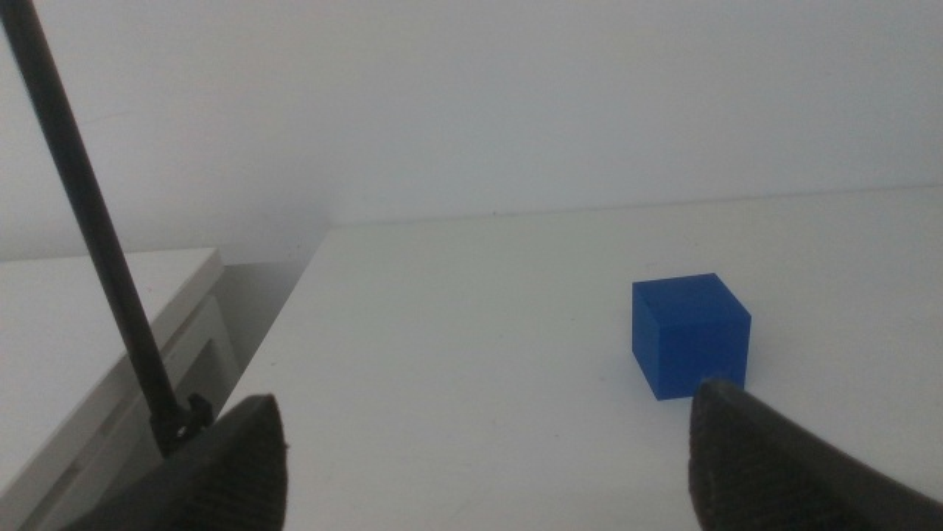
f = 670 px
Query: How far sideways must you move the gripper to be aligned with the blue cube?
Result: Right by 11.6cm
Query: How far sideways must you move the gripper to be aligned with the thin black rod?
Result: Left by 24.4cm
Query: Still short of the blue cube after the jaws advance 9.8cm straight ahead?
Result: Yes
